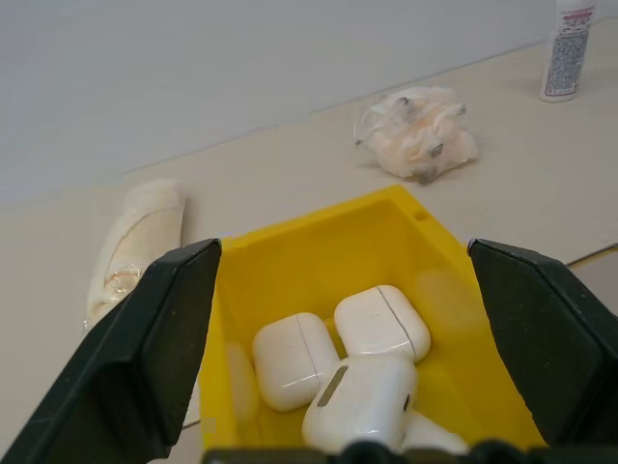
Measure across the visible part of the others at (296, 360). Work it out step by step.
Real span ≈ 4.2 cm
Edge pixels: (256, 376), (334, 346)
Span in the image = √((334 − 256)² + (376 − 346)²) = 84 px
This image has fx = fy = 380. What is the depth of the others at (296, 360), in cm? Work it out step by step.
Distance from the camera = focal length × real span / span in the image = 380 × 4.2 / 84 = 19.0 cm
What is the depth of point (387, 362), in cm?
16.8
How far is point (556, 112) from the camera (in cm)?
38.6
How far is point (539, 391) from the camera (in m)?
0.073
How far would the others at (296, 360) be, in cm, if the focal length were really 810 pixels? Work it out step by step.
Distance from the camera = focal length × real span / span in the image = 810 × 4.2 / 84 = 40.5 cm
